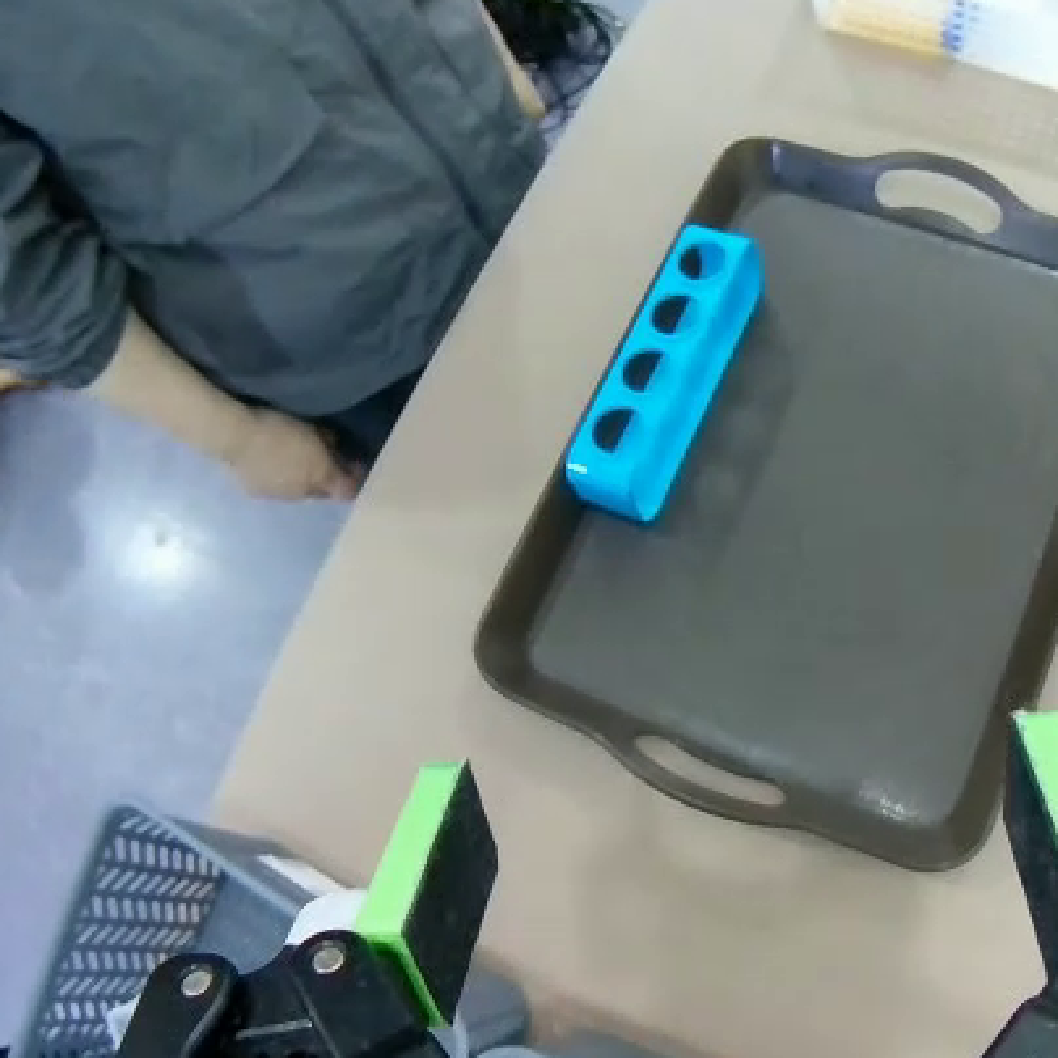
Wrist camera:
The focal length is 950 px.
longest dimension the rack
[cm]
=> 17.2 cm
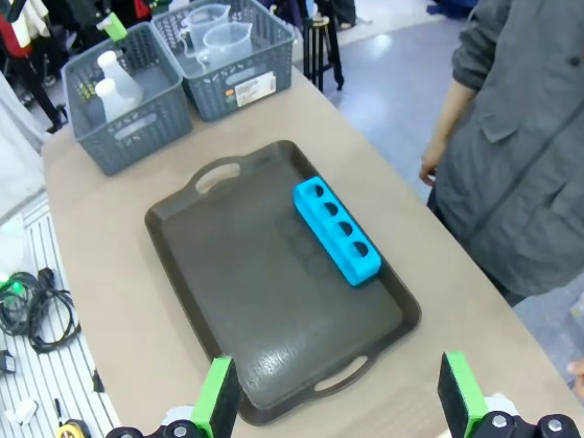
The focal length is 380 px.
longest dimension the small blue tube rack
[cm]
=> 17.4 cm
